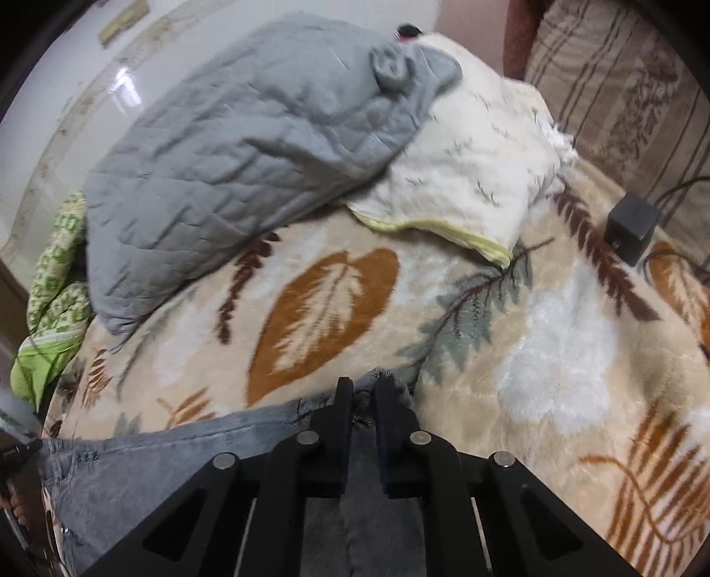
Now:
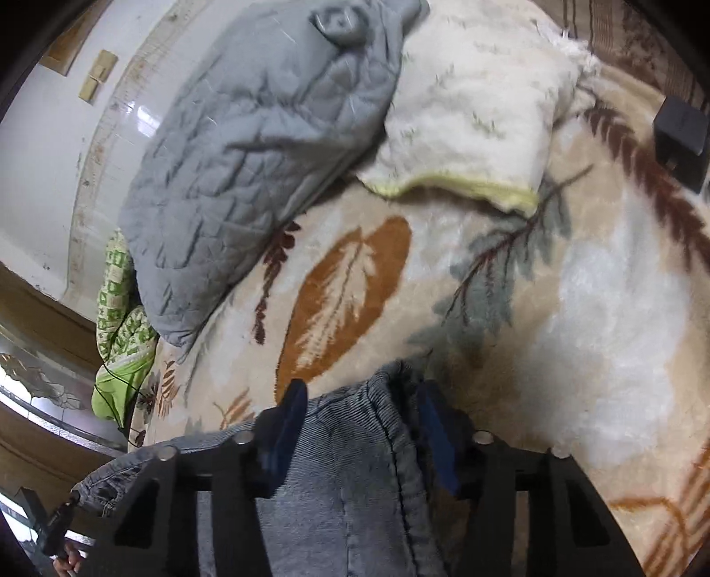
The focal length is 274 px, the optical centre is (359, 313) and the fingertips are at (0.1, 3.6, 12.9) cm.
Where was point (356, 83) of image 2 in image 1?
[381, 124]
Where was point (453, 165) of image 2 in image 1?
[452, 218]
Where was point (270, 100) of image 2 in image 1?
[300, 111]
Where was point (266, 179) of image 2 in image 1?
[268, 184]
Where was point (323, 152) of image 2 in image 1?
[330, 175]
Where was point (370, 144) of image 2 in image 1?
[368, 181]
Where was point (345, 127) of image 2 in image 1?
[361, 160]
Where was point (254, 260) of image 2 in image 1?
[223, 260]
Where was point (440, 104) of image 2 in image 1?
[451, 166]
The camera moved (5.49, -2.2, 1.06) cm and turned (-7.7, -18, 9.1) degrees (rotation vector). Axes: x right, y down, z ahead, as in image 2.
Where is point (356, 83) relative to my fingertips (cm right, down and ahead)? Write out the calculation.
Match in image 1: (381, 124)
Lens distortion: large, but it mostly cancels out here
Corrected for the turn = (381, 124) rotated by (7.7, 18, -9.1) degrees = (440, 40)
Disparity in x = 440 − 356 = 84 px
Pixels from centre = 440 − 359 = 81 px
Depth = (focal length × move right − pixels from centre × move ahead) / disparity = (274 × 5.49 − 81 × 1.06) / 84 = (1504.26 − 85.86) / 84 = 1418.4 / 84 = 16.9 cm
Right of the camera ≈ -0.3 cm
Down from the camera ≈ -19.3 cm
From the fingertips = (right, down, depth) − fingertips = (-0.3, -19.3, 16.9) − (0.1, 3.6, 12.9) = (-0.4, -22.9, 4.0) cm
If I closed now, would that point be between the fingertips? no
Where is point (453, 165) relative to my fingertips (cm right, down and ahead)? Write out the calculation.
Match in image 1: (452, 218)
Lens distortion: large, but it mostly cancels out here
Corrected for the turn = (452, 218) rotated by (7.7, 18, -9.1) degrees = (549, 127)
Disparity in x = 549 − 453 = 96 px
Pixels from centre = 549 − 359 = 190 px
Depth = (focal length × move right − pixels from centre × move ahead) / disparity = (274 × 5.49 − 190 × 1.06) / 96 = (1504.26 − 201.4) / 96 = 1302.86 / 96 = 13.6 cm
Right of the camera ≈ 5.4 cm
Down from the camera ≈ -8.6 cm
From the fingertips = (right, down, depth) − fingertips = (5.4, -8.6, 13.6) − (0.1, 3.6, 12.9) = (5.3, -12.2, 0.7) cm
If I closed now, would that point be between the fingertips? no
